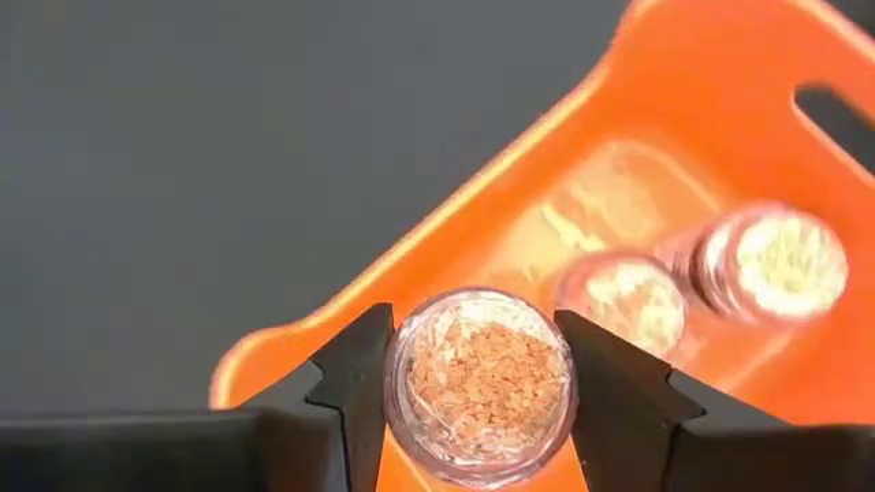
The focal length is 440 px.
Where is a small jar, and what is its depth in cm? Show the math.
Pixel: (481, 387)
Edge pixels: (386, 388), (576, 388)
Apparent size = 576 − 386 = 190 px
Actual size ≈ 3.4 cm
Depth = focal length × actual size ÷ apparent size = 440 × 3.4 ÷ 190 = 7.9 cm
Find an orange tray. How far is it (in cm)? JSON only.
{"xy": [678, 138], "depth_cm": 18.3}
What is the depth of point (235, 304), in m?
0.216
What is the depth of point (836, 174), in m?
0.141
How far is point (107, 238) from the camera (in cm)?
23.0
